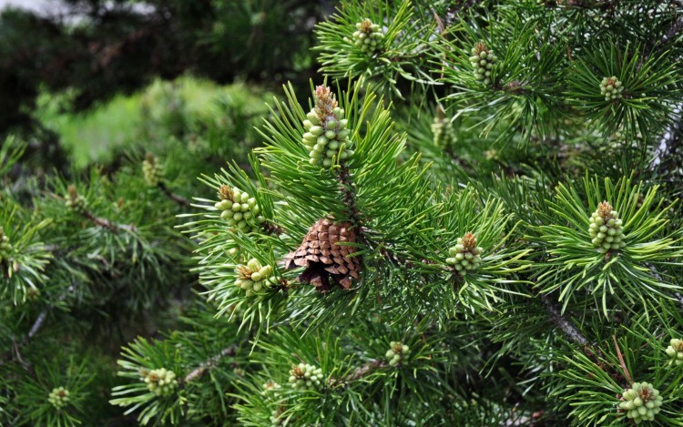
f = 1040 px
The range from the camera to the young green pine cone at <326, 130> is 0.52 m.
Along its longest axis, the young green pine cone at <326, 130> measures 0.04 m.
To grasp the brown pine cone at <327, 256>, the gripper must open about 0.04 m.
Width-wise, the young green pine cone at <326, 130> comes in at 0.02 m.
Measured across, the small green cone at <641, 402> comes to 0.02 m.
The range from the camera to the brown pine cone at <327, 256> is 0.54 m.
